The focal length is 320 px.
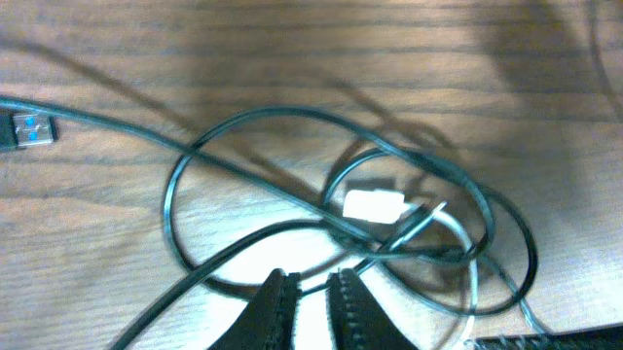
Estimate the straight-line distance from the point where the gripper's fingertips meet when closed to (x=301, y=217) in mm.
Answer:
61

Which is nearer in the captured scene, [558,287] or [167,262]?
[167,262]

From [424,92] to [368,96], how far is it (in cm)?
2.9

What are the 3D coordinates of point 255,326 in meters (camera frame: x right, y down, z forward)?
(-0.011, 0.029, 0.061)

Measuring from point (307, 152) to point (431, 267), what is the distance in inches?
3.66

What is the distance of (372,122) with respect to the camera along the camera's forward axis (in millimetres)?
153

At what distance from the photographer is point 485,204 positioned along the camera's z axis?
6.49 inches

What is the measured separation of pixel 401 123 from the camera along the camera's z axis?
0.155 m

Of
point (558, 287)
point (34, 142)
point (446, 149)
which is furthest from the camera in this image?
point (558, 287)

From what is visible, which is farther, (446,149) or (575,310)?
(575,310)

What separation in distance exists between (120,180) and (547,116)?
0.708ft

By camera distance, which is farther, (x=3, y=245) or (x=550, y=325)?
(x=550, y=325)

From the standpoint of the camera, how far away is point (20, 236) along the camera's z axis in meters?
0.136

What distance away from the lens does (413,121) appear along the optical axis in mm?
156

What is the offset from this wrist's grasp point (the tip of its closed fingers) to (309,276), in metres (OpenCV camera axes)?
(-0.001, 0.018, 0.064)

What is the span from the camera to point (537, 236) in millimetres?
178

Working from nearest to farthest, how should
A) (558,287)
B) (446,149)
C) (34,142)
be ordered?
(34,142), (446,149), (558,287)

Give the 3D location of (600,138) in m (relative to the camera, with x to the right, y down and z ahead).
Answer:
(0.161, -0.021, 0.175)

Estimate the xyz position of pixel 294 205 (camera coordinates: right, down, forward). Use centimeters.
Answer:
(-0.9, 1.5, 15.3)

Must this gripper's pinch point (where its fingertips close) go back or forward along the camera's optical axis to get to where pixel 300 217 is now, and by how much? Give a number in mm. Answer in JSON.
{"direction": "forward", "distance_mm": 59}

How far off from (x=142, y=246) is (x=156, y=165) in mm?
38

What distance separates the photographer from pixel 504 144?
166mm

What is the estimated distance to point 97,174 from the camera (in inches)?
5.38

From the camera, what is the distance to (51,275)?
0.459 feet

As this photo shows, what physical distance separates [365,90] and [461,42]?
0.055 meters

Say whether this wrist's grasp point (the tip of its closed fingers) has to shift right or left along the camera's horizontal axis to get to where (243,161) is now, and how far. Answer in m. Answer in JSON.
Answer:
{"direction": "left", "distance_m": 0.031}

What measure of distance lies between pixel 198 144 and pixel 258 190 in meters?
0.034
